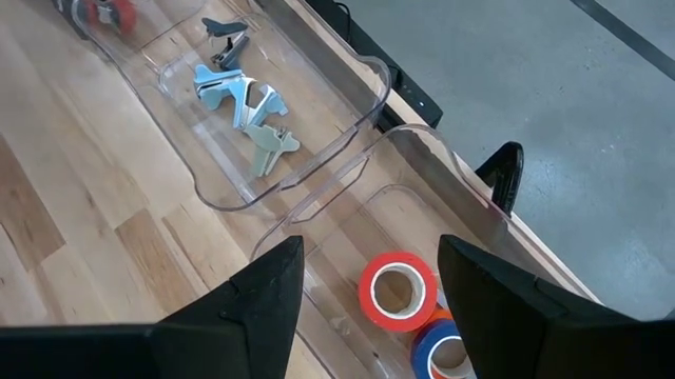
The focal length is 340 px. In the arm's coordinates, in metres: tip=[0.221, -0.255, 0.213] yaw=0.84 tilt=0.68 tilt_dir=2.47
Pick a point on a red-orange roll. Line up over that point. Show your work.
Red-orange roll: at (398, 290)
Where the gripper would land: (367, 280)
Offset right in the image ≈ 0.029 m
Offset up in the image ≈ -0.005 m
Image right, in the arm's axes = (cos(yaw), sin(yaw)) = (cos(0.84), sin(0.84)) = (0.667, 0.745)
Image up, in the arm's axes = (-sin(yaw), cos(yaw)) = (-0.745, 0.667)
Move = offset right × image right + offset up × image up = 0.029 × (0.667, 0.745) + (-0.005) × (-0.745, 0.667) = (0.023, 0.018) m
Goal = tip + move = (0.221, -0.255) + (0.023, 0.018) = (0.244, -0.237) m
Distance to move = √(0.023² + 0.018²) = 0.029 m
Lined up to begin with (within 0.02 m)? 0.029 ≥ 0.02, so no
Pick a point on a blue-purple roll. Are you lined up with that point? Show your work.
Blue-purple roll: at (448, 353)
Where the gripper would land: (367, 280)
Offset right in the image ≈ 0.068 m
Offset up in the image ≈ -0.057 m
Image right, in the arm's axes = (cos(yaw), sin(yaw)) = (cos(0.84), sin(0.84)) = (0.667, 0.745)
Image up, in the arm's axes = (-sin(yaw), cos(yaw)) = (-0.745, 0.667)
Move = offset right × image right + offset up × image up = 0.068 × (0.667, 0.745) + (-0.057) × (-0.745, 0.667) = (0.088, 0.013) m
Goal = tip + move = (0.221, -0.255) + (0.088, 0.013) = (0.309, -0.242) m
Distance to move = √(0.088² + 0.013²) = 0.089 m
Lined up (within 0.02 m)? 0.089 ≥ 0.02, so no
